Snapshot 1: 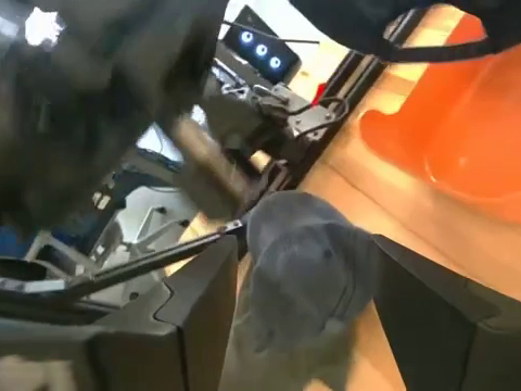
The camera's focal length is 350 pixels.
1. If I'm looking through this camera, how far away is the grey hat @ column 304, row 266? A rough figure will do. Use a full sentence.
From the lens, the grey hat @ column 304, row 266 is about 38 cm away.
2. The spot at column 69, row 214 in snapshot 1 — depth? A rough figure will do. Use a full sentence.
The scene depth at the spot at column 69, row 214 in snapshot 1 is 20 cm.
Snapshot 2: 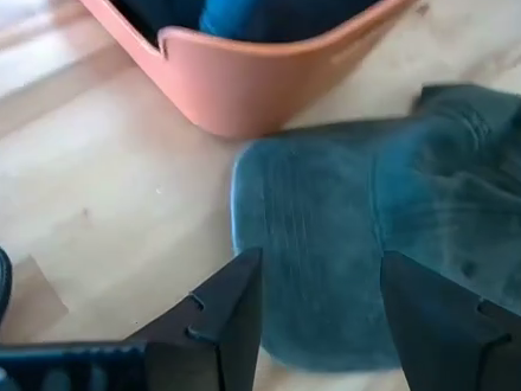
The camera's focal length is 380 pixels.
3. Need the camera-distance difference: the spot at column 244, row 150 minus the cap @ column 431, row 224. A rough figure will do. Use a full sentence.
How much farther the spot at column 244, row 150 is than the cap @ column 431, row 224 from the camera: 5 cm.
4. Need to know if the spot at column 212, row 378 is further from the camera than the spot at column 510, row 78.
no
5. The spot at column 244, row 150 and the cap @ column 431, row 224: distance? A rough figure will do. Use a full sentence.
The vector from the spot at column 244, row 150 to the cap @ column 431, row 224 has a length of 12 cm.
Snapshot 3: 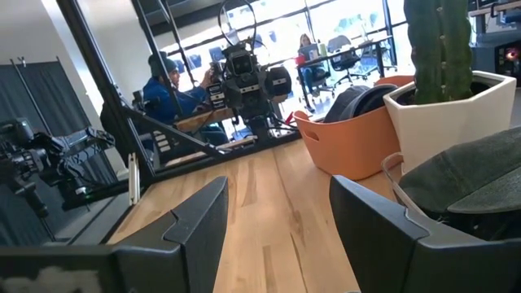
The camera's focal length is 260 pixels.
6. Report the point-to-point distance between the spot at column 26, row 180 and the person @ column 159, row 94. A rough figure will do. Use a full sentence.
A string stretched from the spot at column 26, row 180 to the person @ column 159, row 94 would measure 152 cm.
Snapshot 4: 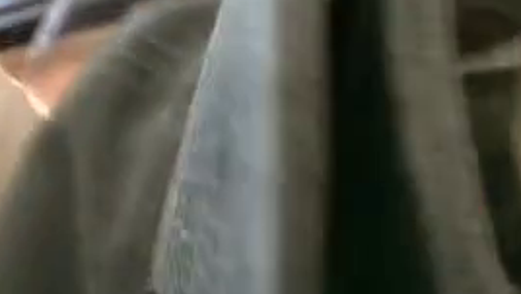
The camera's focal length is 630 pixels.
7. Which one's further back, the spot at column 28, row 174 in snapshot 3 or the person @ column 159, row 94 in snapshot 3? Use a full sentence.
When the spot at column 28, row 174 in snapshot 3 and the person @ column 159, row 94 in snapshot 3 are compared by camera distance, the farther is the person @ column 159, row 94 in snapshot 3.
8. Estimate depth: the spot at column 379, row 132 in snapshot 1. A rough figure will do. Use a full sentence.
Measured from the camera, the spot at column 379, row 132 in snapshot 1 is 37 cm away.
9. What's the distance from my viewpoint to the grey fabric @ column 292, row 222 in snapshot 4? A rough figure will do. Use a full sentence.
The estimated depth of the grey fabric @ column 292, row 222 in snapshot 4 from the camera is 7 cm.
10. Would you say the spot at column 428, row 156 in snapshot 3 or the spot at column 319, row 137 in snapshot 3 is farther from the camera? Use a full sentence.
When the spot at column 428, row 156 in snapshot 3 and the spot at column 319, row 137 in snapshot 3 are compared by camera distance, the farther is the spot at column 319, row 137 in snapshot 3.
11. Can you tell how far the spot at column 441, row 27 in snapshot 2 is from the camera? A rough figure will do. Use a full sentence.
The spot at column 441, row 27 in snapshot 2 has a depth from the camera of 30 cm.
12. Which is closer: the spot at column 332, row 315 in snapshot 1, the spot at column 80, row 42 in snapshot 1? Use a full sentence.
Between the spot at column 80, row 42 in snapshot 1 and the spot at column 332, row 315 in snapshot 1, the nearer to the camera turns out to be the spot at column 80, row 42 in snapshot 1.
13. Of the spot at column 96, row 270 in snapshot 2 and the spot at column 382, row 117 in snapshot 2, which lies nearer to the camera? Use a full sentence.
Comparing the spot at column 96, row 270 in snapshot 2 and the spot at column 382, row 117 in snapshot 2, the smaller distance from the camera belongs to the spot at column 96, row 270 in snapshot 2.
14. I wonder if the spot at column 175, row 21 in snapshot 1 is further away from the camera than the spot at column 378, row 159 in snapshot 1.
no
